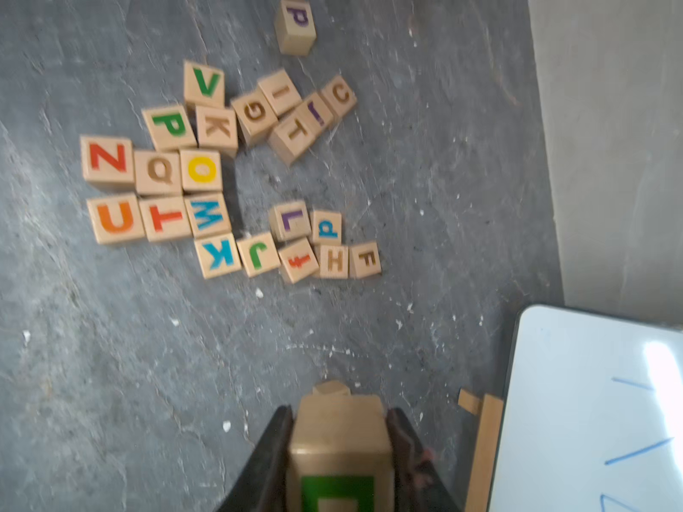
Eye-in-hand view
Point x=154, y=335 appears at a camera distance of 0.241 meters.
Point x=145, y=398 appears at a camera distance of 0.237 meters.
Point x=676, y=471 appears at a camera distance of 0.246 meters.
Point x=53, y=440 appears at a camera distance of 0.213 meters.
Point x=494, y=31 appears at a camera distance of 0.434 meters.
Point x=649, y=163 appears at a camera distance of 0.392 meters.
